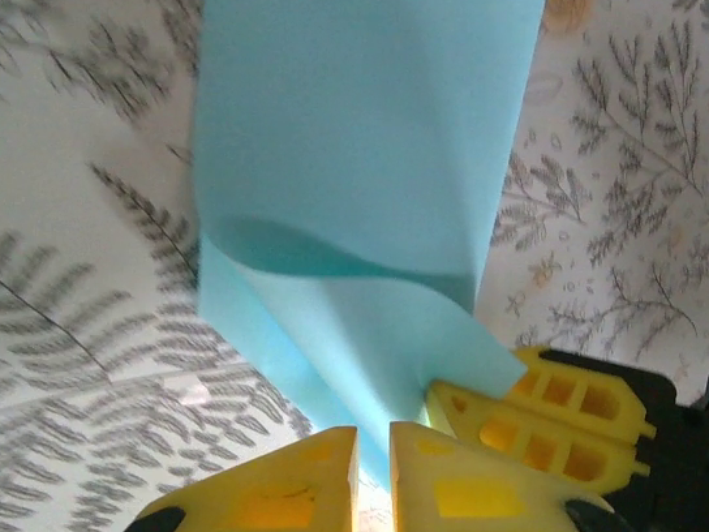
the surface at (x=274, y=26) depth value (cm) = 12
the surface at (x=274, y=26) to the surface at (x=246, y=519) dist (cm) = 10
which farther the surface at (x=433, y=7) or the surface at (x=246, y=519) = surface at (x=433, y=7)
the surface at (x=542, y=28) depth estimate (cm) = 16
